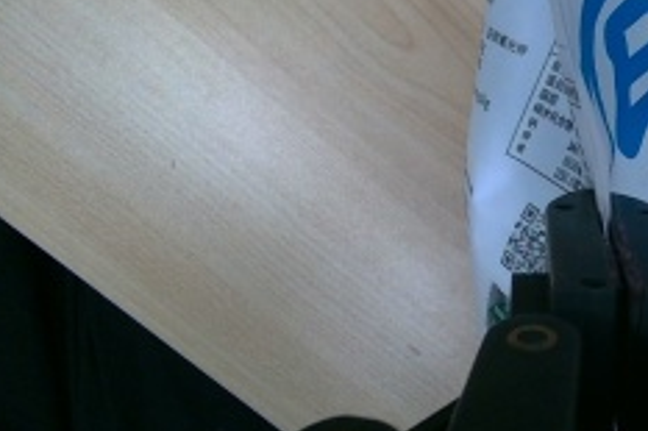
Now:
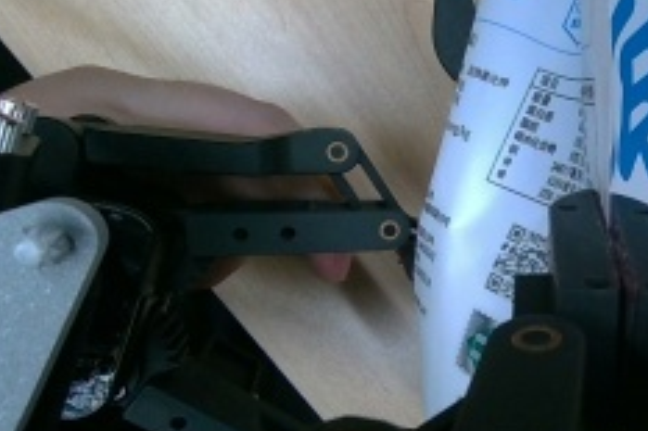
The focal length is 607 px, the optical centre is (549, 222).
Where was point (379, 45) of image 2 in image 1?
out of view
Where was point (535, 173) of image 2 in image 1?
moved
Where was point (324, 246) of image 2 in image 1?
moved
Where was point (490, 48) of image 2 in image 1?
moved
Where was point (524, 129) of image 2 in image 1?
moved
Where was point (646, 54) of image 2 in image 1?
moved
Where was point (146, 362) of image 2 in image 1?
moved
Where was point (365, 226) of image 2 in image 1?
moved
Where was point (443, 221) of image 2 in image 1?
moved
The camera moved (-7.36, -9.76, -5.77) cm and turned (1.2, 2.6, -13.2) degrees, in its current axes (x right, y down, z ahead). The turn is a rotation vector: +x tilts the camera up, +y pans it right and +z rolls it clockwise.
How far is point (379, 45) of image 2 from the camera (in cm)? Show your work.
Match in image 1: out of view, so can't triangulate
Estimated depth ≈ 24.5 cm
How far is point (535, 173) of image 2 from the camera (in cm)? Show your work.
Match in image 1: it moved, so can't triangulate
Estimated depth ≈ 13.1 cm
